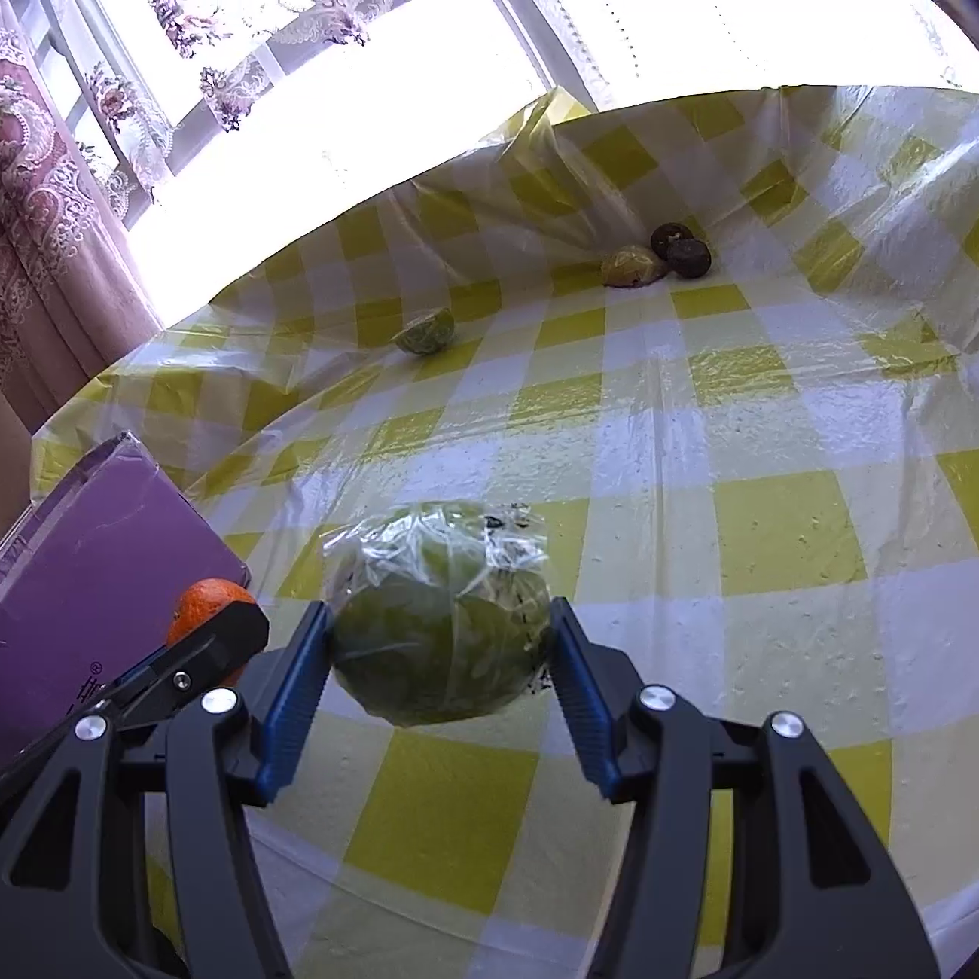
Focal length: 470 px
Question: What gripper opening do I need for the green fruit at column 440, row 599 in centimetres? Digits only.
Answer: 5

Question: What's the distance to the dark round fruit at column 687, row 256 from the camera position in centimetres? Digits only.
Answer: 31

